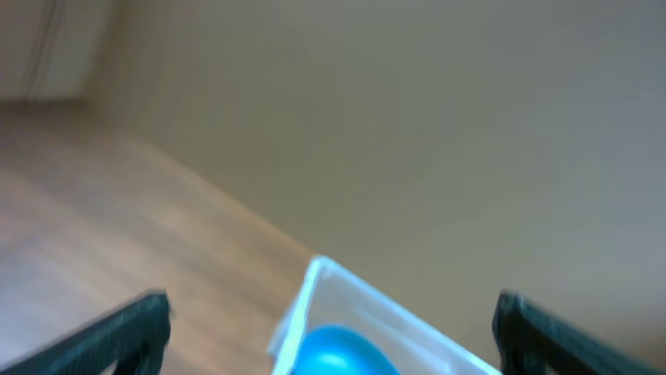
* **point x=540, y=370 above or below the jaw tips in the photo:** below
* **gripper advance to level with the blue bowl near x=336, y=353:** 25.9 cm
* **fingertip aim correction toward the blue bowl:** right 0.3 cm, down 35.3 cm
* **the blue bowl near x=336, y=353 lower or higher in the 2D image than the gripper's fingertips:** lower
